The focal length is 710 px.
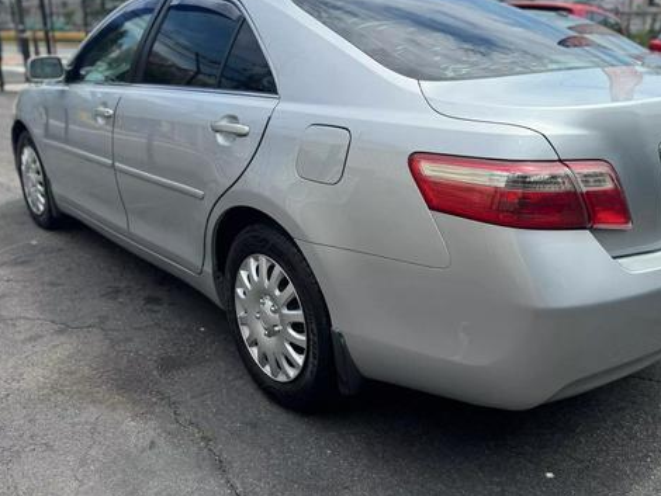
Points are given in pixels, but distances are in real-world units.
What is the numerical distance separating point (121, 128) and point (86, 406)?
1.36 metres

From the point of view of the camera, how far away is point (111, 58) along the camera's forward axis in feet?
12.7

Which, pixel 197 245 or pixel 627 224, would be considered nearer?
pixel 627 224

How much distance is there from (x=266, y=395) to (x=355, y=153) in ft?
3.72

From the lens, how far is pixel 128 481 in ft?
7.86

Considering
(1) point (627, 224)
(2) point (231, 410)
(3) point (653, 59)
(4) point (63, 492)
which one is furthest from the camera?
(3) point (653, 59)

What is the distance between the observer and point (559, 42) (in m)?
2.97

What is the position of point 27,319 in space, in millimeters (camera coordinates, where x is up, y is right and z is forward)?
(-354, -1499, 3649)

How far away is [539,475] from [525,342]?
69cm

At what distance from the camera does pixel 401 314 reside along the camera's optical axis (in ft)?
7.04

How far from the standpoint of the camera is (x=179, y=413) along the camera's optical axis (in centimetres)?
278

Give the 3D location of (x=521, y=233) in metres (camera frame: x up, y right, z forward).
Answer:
(0.04, 0.51, 1.87)

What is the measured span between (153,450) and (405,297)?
110cm

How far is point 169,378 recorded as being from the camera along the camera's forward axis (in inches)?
120

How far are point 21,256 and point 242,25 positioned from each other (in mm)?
2512

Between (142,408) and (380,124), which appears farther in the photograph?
(142,408)

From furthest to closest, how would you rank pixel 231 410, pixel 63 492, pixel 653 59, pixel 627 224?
pixel 653 59 > pixel 231 410 > pixel 63 492 > pixel 627 224

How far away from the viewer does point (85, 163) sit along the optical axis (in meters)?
4.02

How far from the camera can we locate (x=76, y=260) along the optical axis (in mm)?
4490

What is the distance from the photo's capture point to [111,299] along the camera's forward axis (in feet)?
12.7

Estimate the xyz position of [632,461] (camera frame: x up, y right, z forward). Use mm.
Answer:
(-729, 1029, 2398)

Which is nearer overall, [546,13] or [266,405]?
[266,405]

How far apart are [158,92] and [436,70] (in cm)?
149
